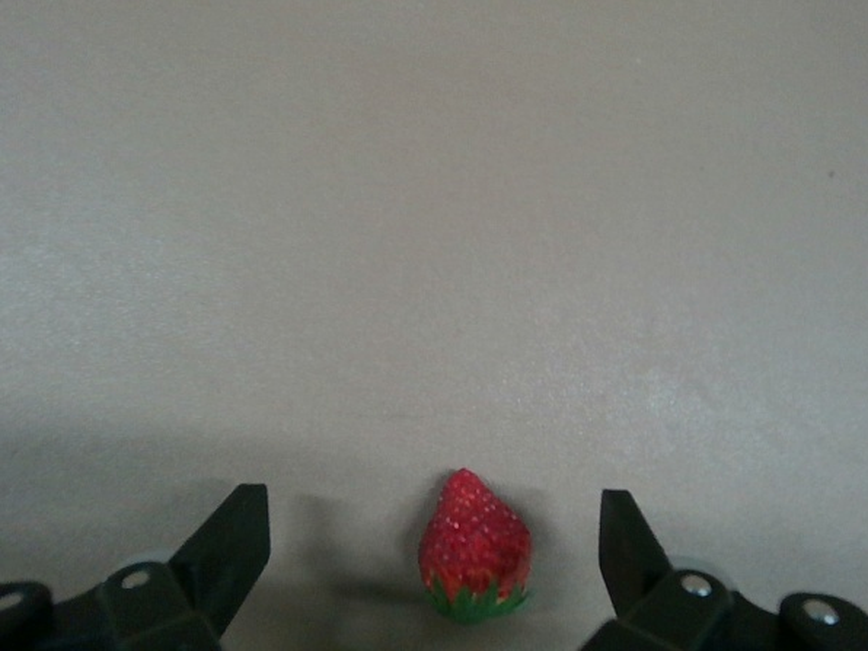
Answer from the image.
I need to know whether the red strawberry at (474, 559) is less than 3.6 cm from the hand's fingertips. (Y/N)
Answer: Y
